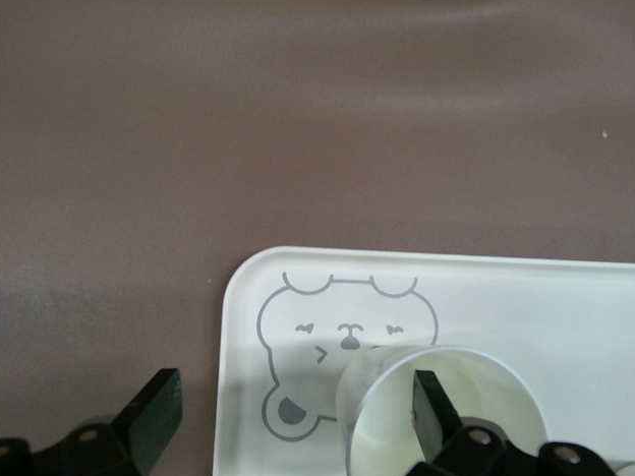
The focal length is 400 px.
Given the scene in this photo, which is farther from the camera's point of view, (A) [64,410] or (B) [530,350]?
(B) [530,350]

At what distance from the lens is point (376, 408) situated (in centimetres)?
21.6

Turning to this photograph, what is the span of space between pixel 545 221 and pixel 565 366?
0.294 feet

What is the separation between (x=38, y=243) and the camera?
0.21 m

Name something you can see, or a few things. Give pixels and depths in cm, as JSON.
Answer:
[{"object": "tray", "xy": [563, 299], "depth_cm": 23.9}, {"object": "cup", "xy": [390, 401], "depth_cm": 21.7}]

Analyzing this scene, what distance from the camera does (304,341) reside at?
8.55 inches

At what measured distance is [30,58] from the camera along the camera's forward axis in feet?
0.74

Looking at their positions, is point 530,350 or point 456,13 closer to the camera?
point 530,350

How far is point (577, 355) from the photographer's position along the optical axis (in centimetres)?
23.5

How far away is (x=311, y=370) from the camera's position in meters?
0.21

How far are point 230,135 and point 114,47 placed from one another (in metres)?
0.09

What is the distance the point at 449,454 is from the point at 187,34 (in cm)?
25.2

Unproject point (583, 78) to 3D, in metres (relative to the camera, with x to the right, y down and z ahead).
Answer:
(0.182, -0.109, 0.266)

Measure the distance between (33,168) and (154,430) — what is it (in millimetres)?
170

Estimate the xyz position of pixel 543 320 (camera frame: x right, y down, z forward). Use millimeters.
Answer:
(138, 51, 236)

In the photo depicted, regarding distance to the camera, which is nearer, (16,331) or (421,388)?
(421,388)

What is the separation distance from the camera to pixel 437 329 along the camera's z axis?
8.94 inches

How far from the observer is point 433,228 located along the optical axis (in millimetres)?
239
